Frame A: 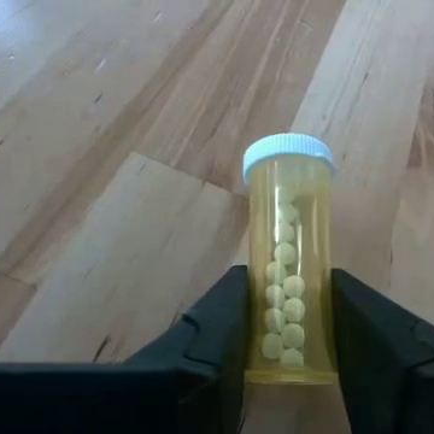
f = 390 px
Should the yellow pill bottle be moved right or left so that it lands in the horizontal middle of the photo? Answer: left
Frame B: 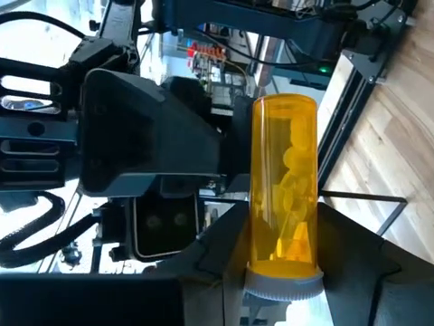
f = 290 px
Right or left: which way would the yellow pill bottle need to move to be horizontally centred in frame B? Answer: left
